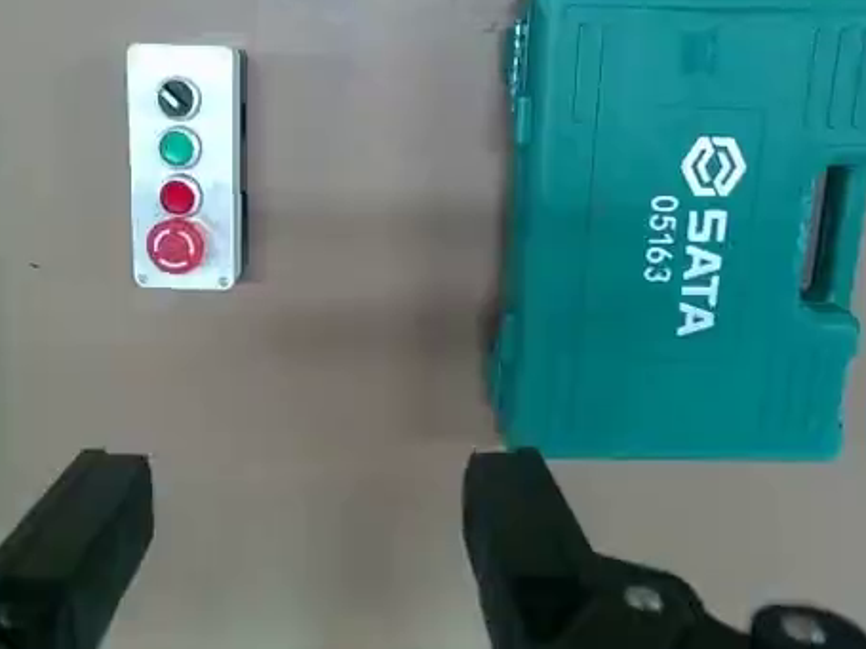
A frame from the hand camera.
Q: Could you tell me whether the red emergency stop button at (174,242) would fit into a gap 2 in wide?
a. Yes
b. No
A: a
